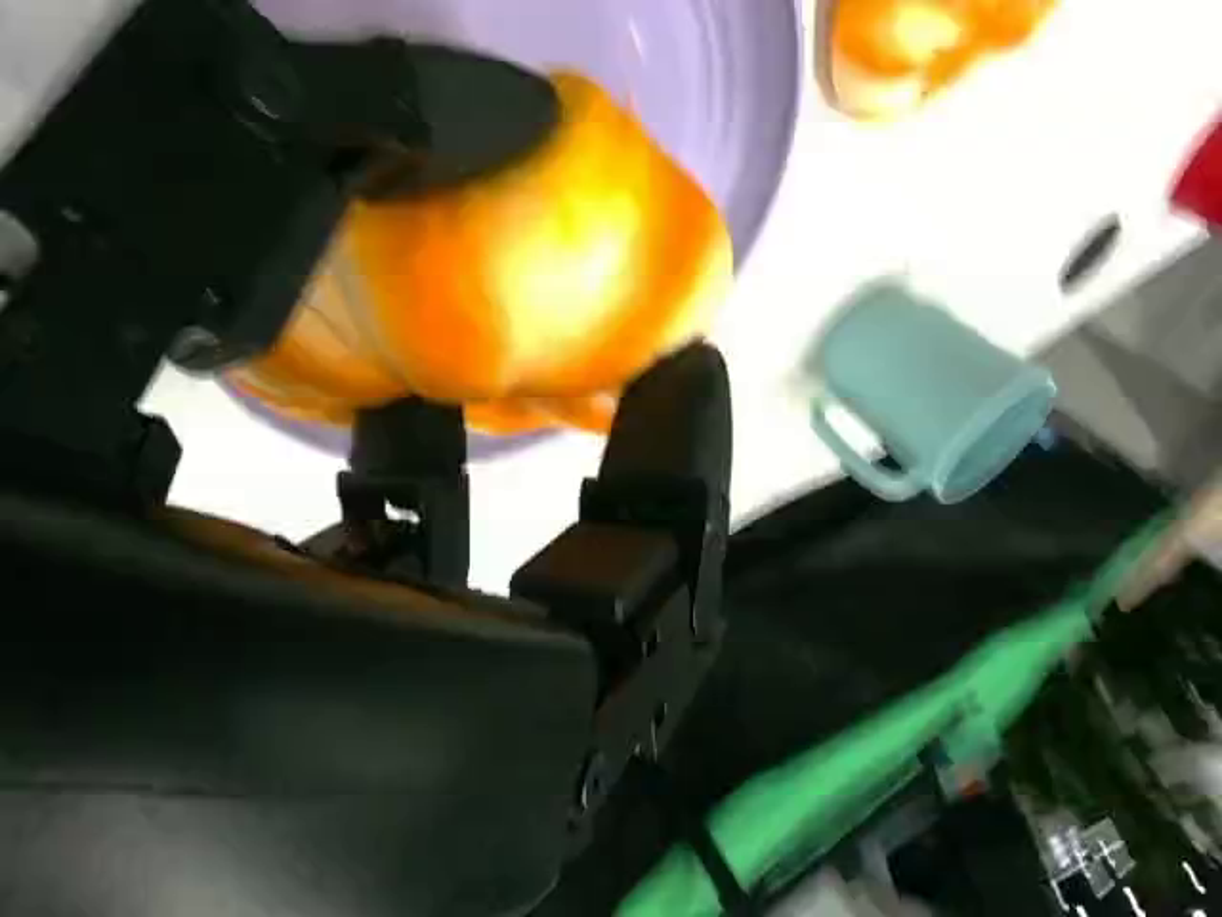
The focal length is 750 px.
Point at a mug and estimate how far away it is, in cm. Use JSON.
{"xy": [951, 402], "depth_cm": 36.0}
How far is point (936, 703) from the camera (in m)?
0.87
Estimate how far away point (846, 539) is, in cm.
87.9
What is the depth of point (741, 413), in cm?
41.0
